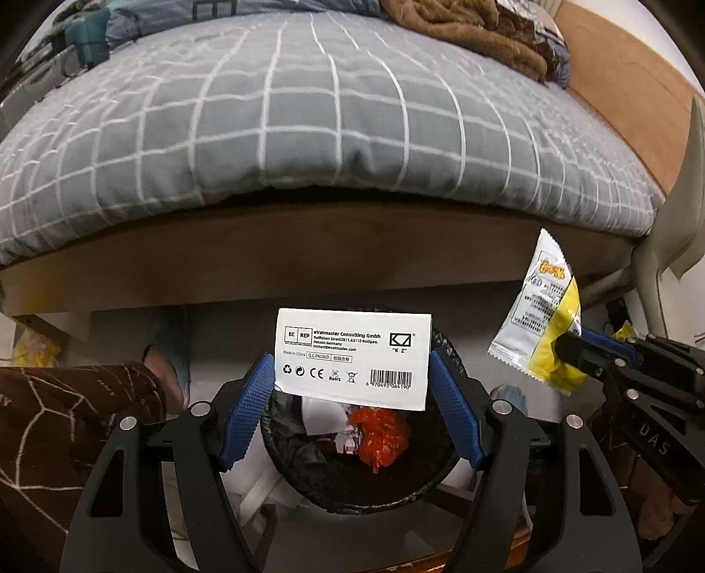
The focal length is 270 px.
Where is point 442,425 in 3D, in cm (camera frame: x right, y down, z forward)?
(13.8, 20.3, 35.4)

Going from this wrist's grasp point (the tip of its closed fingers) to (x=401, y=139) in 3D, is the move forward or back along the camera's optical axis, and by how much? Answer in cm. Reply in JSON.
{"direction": "forward", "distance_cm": 3.4}

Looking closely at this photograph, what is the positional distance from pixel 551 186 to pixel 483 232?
0.330ft

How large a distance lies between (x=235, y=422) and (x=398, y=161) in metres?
0.176

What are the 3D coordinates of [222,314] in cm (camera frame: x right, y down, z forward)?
(-29.7, 5.6, 58.1)

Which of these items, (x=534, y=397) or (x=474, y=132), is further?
(x=534, y=397)

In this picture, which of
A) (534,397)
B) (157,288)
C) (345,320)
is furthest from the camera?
(534,397)

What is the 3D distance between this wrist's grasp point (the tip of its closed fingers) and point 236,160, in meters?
0.135

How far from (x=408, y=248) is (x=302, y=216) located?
0.130 m

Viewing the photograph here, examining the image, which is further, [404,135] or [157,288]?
[157,288]

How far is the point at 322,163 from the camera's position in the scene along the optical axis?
158 mm

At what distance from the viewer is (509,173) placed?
0.618ft

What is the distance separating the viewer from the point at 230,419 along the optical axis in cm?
7.2

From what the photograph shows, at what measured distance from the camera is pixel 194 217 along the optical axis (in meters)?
0.201

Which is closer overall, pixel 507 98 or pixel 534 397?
pixel 507 98

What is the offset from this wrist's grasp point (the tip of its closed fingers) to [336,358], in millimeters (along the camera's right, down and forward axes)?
(-5, -7, -24)

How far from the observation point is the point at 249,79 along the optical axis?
14.5 cm

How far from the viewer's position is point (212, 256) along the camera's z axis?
25.2 cm

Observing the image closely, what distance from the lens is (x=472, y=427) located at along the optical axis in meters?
0.068

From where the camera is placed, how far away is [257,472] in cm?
44.9

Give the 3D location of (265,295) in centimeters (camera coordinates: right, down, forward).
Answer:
(-11.2, 0.7, 34.9)

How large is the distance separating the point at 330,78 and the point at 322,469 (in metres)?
0.450

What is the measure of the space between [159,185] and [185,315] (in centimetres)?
50.9

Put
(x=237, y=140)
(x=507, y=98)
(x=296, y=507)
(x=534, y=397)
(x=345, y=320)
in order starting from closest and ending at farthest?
(x=345, y=320) < (x=237, y=140) < (x=507, y=98) < (x=296, y=507) < (x=534, y=397)

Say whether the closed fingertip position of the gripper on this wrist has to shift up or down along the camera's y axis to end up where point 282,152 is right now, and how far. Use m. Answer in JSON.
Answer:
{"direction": "up", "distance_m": 0.119}

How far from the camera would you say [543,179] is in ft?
0.663

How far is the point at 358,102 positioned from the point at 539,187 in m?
0.191
